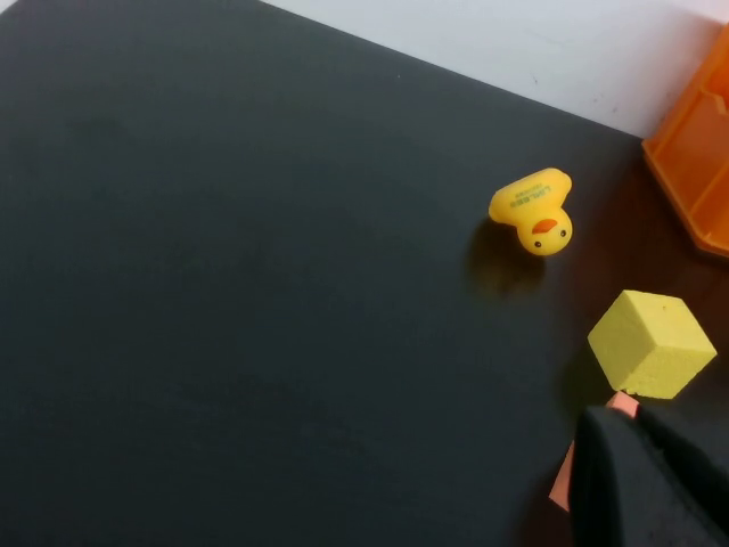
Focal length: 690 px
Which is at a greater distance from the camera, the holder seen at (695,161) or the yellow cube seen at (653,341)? the holder
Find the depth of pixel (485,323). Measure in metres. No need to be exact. 0.34 metres
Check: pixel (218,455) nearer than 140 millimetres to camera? no
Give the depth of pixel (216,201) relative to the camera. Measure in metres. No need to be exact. 0.34 metres
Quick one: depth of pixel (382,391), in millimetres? 286 millimetres
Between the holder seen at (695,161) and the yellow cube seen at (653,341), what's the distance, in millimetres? 256 millimetres
